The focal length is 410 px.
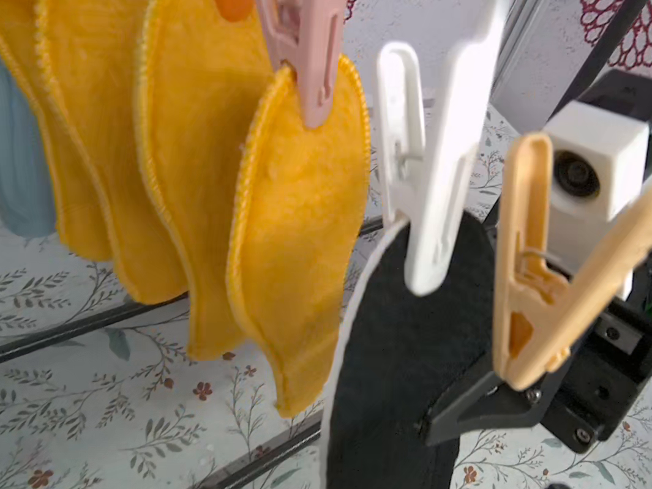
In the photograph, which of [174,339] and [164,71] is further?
[174,339]

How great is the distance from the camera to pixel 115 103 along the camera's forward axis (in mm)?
209

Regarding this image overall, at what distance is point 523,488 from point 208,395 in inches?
12.90

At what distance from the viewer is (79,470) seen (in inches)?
13.96

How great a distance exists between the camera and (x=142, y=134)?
18.3cm

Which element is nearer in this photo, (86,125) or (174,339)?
(86,125)

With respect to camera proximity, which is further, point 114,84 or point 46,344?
point 46,344

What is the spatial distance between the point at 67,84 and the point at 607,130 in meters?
0.21

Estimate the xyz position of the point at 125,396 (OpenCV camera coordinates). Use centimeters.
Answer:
(-17.5, 13.0, 39.4)

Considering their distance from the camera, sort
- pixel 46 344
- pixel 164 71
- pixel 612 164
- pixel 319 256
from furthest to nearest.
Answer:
pixel 46 344 → pixel 319 256 → pixel 164 71 → pixel 612 164

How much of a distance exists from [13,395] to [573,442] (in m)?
0.43

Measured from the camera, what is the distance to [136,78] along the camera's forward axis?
0.577 feet

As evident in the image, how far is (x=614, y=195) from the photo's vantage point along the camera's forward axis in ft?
0.43

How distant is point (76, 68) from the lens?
0.20 meters

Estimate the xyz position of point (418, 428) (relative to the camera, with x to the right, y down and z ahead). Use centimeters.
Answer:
(3.6, 6.8, 15.3)

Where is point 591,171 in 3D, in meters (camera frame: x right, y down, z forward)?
(0.095, -0.025, 0.135)

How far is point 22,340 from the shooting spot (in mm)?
396

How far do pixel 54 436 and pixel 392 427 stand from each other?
0.34 meters

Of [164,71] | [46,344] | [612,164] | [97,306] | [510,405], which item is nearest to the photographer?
[612,164]

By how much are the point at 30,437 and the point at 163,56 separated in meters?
0.34

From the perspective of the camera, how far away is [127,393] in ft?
1.30

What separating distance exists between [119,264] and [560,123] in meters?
0.22

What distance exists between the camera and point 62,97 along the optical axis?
197mm
